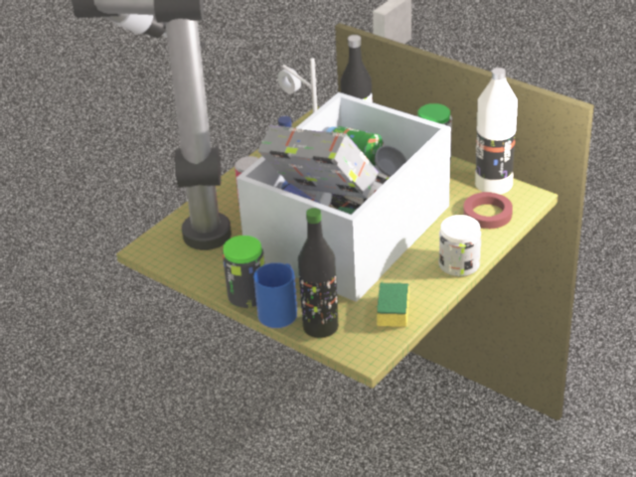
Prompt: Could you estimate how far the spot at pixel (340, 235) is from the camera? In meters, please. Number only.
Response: 2.63

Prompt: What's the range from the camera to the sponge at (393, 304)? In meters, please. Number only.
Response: 2.64

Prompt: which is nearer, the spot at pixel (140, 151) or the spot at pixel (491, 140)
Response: spot at pixel (491, 140)

